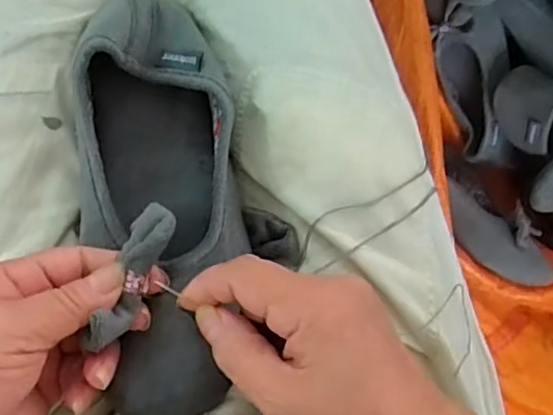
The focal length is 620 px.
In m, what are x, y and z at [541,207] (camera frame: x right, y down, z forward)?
(0.309, 0.000, 0.718)

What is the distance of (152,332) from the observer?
31.0 cm

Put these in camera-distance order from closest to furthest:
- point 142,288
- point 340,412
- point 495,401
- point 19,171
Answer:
point 340,412 < point 142,288 < point 19,171 < point 495,401

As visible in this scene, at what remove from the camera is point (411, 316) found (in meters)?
0.35

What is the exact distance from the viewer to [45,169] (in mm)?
347

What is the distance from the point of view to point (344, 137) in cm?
35.3

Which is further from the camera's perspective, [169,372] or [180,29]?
[180,29]

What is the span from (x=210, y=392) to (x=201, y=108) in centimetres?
15.9

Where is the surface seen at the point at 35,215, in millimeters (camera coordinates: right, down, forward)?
(-134, 5, 346)

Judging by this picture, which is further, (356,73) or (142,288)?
(356,73)

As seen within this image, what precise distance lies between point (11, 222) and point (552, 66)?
2.036 feet

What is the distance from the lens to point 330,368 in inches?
9.95

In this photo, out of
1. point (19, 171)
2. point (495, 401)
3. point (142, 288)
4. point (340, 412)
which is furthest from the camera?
point (495, 401)

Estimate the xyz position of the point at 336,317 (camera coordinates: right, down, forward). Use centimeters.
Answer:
(2.5, 4.6, 25.7)

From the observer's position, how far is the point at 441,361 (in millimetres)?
356

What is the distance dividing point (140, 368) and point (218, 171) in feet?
0.36

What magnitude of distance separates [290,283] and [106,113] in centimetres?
16.8

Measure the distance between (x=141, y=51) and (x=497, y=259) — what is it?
0.48 metres

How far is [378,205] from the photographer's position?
0.36 meters

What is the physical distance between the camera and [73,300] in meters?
0.28

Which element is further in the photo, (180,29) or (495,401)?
(495,401)

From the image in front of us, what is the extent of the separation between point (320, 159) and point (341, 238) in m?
0.05

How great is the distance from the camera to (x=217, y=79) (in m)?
0.34
